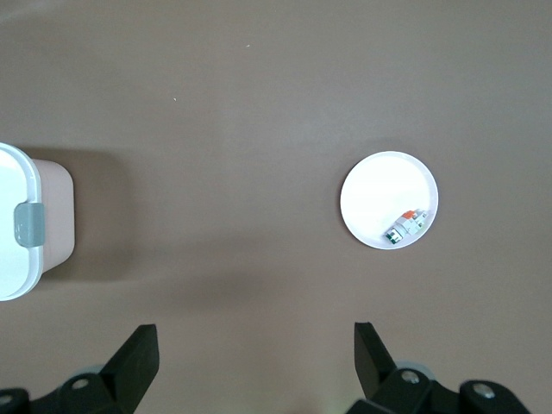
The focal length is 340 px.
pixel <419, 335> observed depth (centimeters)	67
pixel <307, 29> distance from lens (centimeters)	61
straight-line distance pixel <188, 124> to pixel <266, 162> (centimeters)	16
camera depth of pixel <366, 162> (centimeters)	62
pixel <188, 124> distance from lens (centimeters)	63
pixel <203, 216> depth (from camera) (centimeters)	64
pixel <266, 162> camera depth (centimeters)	63
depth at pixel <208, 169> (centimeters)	63
